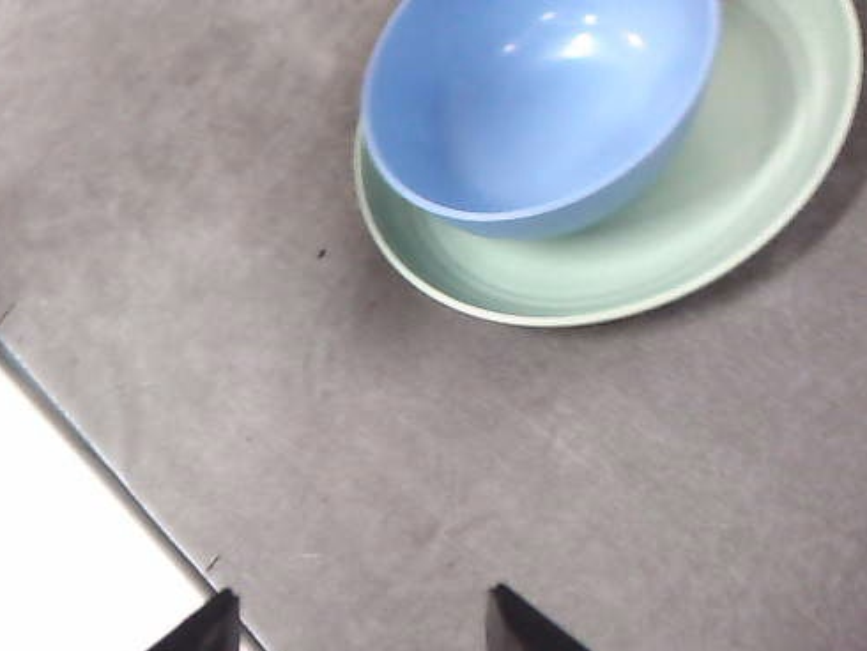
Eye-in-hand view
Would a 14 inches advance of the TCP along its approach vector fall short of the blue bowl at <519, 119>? No
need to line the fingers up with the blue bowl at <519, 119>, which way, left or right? Going by the photo, right.
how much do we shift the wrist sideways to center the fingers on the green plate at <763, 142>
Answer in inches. I'd say 6.0 inches to the right.
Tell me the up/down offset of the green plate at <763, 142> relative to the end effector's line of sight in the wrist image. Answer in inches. That's 2.4 inches up, gripper frame.
